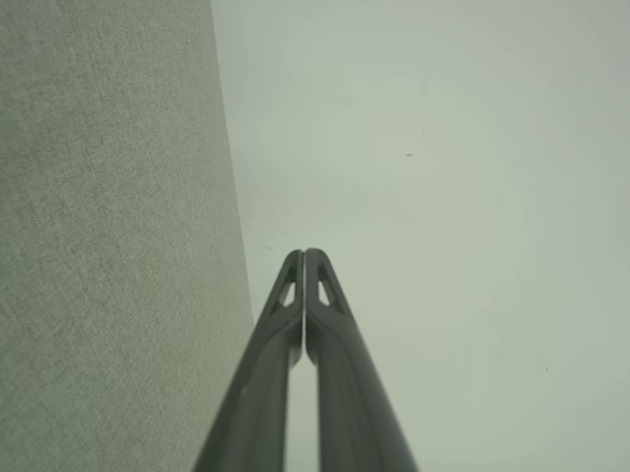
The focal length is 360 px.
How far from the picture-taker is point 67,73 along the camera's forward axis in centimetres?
16.7

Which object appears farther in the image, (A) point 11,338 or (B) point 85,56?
(B) point 85,56

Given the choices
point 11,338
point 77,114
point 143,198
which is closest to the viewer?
point 11,338

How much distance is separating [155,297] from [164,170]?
0.096 m

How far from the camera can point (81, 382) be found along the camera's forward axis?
0.562 ft

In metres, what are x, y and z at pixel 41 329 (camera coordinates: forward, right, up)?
(0.149, -0.124, -0.043)

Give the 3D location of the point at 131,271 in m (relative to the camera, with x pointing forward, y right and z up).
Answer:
(0.215, -0.116, -0.023)

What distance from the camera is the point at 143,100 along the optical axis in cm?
23.7

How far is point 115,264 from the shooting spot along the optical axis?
200mm

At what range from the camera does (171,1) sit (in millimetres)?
289

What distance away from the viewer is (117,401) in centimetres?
19.9

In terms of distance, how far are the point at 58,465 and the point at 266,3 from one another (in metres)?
0.512

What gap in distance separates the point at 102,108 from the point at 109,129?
12 millimetres

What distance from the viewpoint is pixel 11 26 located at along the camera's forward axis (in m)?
0.136

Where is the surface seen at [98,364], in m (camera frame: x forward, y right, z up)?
(0.184, -0.120, -0.071)

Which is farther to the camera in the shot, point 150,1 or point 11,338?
point 150,1

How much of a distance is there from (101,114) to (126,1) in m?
0.087

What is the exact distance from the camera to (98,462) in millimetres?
182

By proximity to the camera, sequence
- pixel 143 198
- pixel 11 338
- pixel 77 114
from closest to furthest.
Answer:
pixel 11 338, pixel 77 114, pixel 143 198

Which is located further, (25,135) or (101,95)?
(101,95)

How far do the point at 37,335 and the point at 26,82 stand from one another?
0.366 ft

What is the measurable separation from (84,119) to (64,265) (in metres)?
0.077

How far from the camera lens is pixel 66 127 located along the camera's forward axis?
0.165 m
